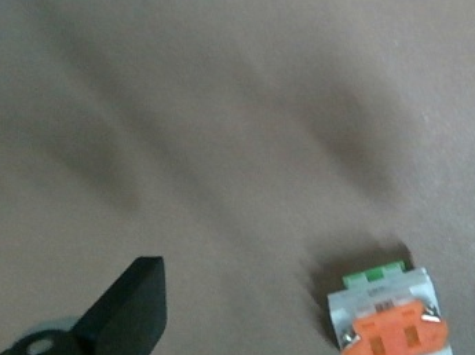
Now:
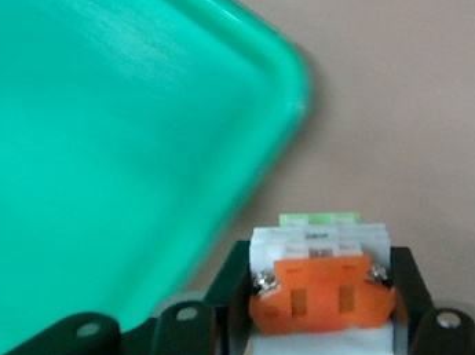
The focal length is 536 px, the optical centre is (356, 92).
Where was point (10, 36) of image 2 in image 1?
out of view
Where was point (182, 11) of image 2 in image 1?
out of view
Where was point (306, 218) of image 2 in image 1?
moved
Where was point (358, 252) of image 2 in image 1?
moved
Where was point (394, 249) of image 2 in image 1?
on the gripper
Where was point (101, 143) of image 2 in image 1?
out of view
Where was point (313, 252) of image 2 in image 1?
moved
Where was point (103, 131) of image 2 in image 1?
out of view
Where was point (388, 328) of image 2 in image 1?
moved
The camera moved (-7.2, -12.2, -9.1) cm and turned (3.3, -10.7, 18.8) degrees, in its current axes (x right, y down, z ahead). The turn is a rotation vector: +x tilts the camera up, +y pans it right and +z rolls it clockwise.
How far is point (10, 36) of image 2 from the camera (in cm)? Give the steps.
Match in image 1: out of view, so can't triangulate
Depth ≈ 26.5 cm
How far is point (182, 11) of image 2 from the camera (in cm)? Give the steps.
Match in image 1: out of view, so can't triangulate
Depth ≈ 26.1 cm
